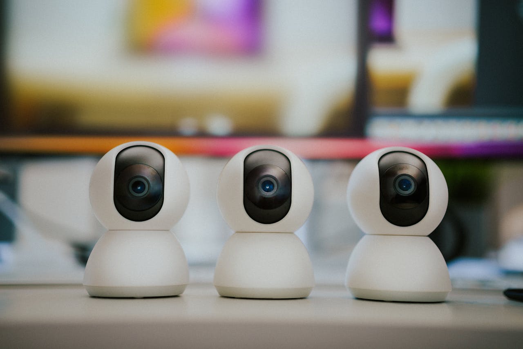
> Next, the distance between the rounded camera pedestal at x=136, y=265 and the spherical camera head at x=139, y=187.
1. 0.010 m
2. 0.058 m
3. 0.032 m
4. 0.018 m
2. 0.058 m
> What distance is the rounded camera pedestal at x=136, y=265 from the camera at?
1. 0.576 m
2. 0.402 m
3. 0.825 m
1. 0.576 m
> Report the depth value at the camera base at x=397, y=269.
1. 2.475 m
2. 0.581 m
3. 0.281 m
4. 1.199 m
2. 0.581 m
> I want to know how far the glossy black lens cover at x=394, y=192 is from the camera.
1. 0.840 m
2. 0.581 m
2. 0.581 m
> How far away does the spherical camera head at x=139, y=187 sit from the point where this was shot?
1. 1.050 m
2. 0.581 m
2. 0.581 m
